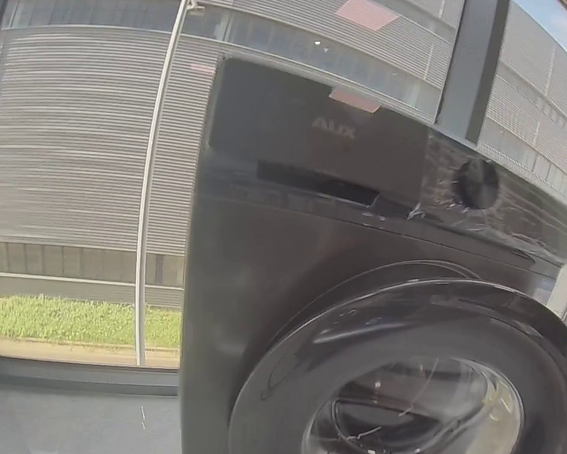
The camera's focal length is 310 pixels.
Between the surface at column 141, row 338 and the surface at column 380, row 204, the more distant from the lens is the surface at column 141, row 338.
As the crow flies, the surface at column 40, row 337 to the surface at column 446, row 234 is one hundred twenty-two centimetres.
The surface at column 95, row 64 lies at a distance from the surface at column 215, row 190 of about eighty-one centimetres.
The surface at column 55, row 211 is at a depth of eighty-five centimetres.
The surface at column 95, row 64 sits eighty-one centimetres from the camera.
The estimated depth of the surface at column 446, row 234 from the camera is thirty-seven centimetres.
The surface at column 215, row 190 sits thirty-one centimetres from the camera.
